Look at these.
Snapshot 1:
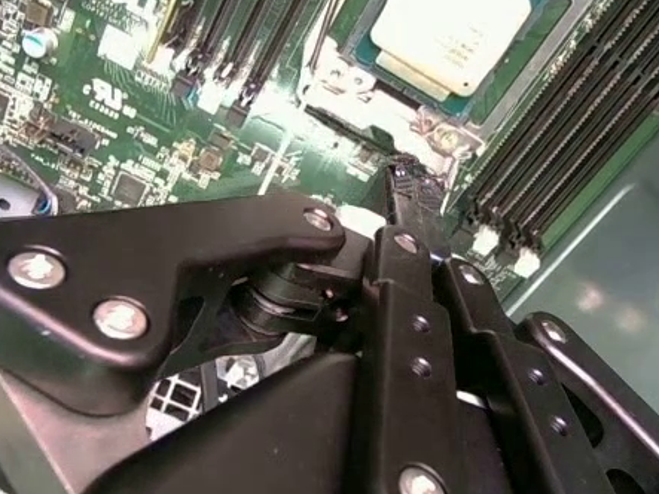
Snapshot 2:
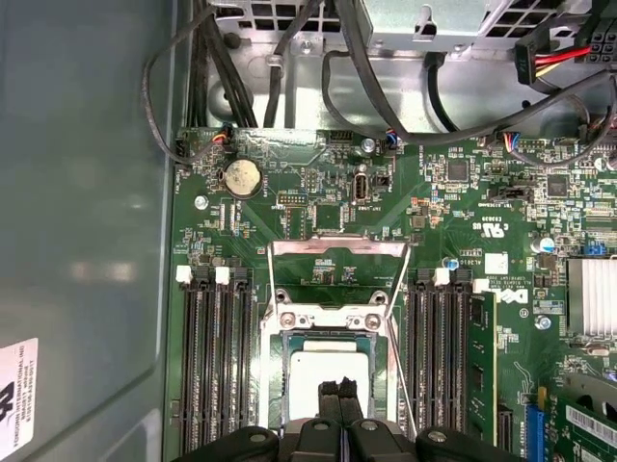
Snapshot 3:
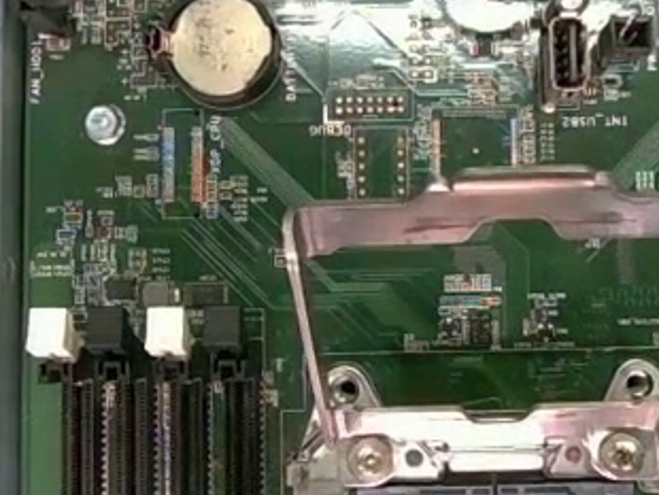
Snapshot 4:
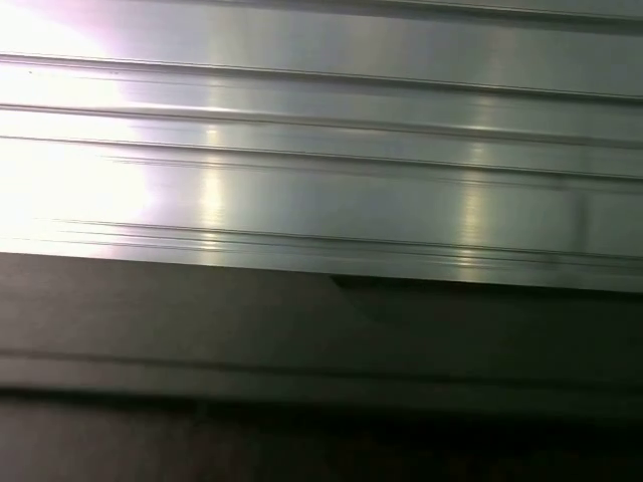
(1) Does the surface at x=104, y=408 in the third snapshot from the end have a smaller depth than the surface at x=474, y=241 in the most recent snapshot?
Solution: Yes
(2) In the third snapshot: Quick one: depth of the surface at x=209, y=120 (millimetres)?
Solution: ~168 millimeters
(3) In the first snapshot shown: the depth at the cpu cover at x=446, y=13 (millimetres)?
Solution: ~189 millimeters
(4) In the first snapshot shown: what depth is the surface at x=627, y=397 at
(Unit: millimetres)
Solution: ~110 millimeters
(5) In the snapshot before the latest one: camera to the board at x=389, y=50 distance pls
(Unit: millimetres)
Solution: ~165 millimeters
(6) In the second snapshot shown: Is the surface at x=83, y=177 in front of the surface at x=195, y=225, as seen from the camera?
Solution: Yes
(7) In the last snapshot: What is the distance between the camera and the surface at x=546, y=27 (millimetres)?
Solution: ~191 millimeters
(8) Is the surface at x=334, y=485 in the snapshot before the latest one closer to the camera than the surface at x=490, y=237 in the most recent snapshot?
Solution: Yes
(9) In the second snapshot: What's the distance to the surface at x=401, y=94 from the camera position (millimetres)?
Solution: ~236 millimeters
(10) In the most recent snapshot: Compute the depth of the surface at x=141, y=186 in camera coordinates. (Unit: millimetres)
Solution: ~207 millimeters
